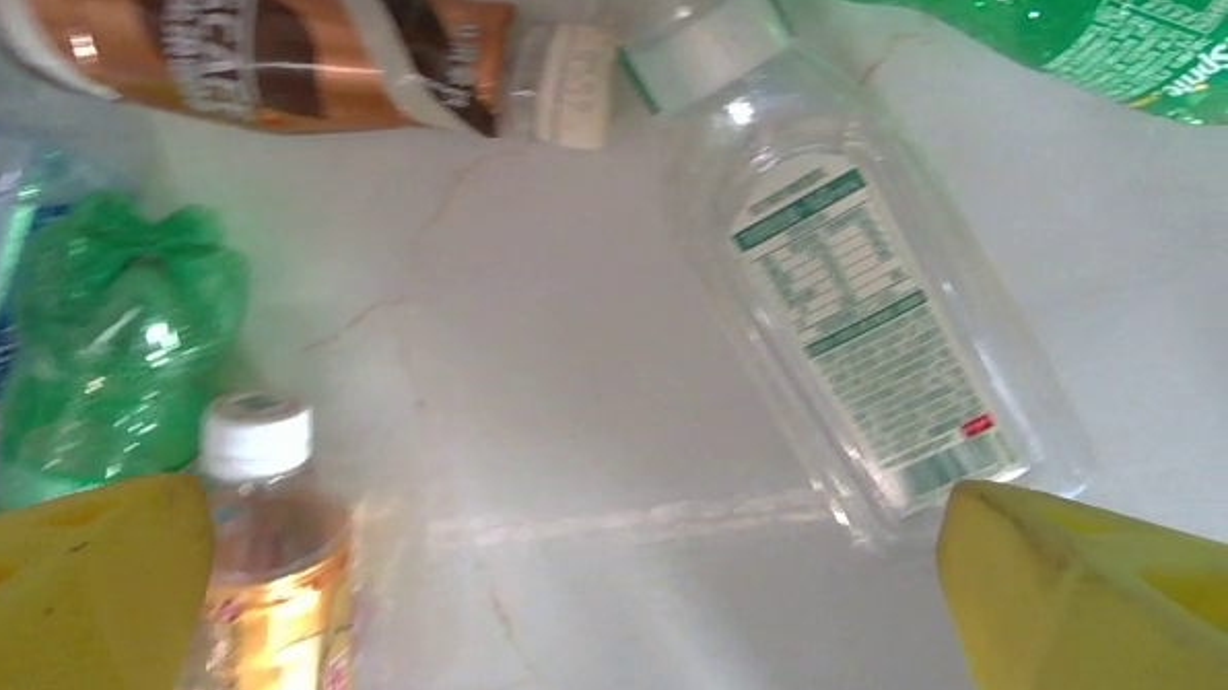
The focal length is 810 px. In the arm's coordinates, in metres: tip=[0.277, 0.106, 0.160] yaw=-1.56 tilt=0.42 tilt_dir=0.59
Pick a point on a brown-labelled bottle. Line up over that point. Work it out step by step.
Brown-labelled bottle: pixel (260, 13)
Spot straight below the gripper: (693, 287)
Offset right in the picture ≈ -0.101 m
Offset up in the picture ≈ 0.073 m
Picture right, in the arm's axes = (cos(yaw), sin(yaw)) = (cos(-1.56), sin(-1.56)) = (0.011, -1.000)
Picture up, in the arm's axes = (-sin(yaw), cos(yaw)) = (1.000, 0.011)
Move = offset right × picture right + offset up × picture up = -0.101 × (0.011, -1.000) + 0.073 × (1.000, 0.011) = (0.072, 0.102) m
Goal = tip + move = (0.277, 0.106) + (0.072, 0.102) = (0.349, 0.208) m
Length of the move = √(0.072² + 0.102²) = 0.125 m
Lined up already (within 0.02 m)? 0.125 ≥ 0.02, so no
